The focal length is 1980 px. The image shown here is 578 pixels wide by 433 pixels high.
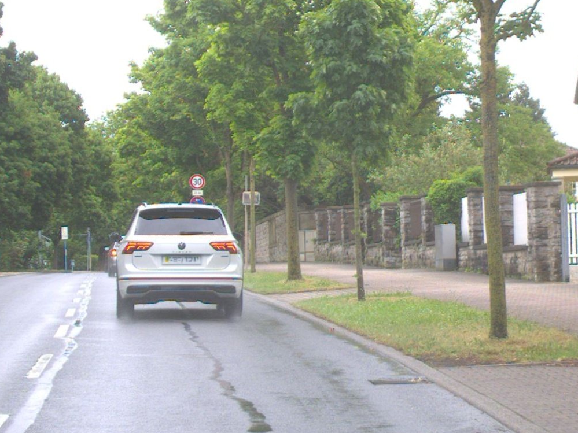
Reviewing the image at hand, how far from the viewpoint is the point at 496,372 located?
1751 cm

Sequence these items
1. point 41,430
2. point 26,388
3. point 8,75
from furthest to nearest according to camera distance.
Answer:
point 8,75
point 26,388
point 41,430

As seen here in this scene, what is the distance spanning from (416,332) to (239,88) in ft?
99.2

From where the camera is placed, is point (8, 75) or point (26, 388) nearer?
point (26, 388)

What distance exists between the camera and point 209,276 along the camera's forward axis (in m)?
27.2

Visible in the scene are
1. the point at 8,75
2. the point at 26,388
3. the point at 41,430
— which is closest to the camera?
the point at 41,430

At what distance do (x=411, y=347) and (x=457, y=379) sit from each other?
3.83m

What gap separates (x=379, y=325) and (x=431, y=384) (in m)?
7.24

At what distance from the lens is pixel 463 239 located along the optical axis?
154 feet

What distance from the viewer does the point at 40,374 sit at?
57.4 feet

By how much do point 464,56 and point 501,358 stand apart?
58229 millimetres

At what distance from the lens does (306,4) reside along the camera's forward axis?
3818 cm

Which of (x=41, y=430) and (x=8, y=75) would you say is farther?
(x=8, y=75)

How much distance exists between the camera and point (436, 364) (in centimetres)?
1884

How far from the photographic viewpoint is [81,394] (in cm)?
1566

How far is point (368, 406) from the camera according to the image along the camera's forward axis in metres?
14.8

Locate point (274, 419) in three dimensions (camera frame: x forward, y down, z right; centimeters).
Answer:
(1393, 142, -10)

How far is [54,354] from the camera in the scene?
20.0 metres

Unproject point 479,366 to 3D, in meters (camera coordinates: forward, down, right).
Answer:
(18.47, 1.39, 1.78)

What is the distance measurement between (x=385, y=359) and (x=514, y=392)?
162 inches

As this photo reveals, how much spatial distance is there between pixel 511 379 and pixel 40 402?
4.23 m

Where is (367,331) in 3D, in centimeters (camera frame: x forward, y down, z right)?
(2399, 139, 94)
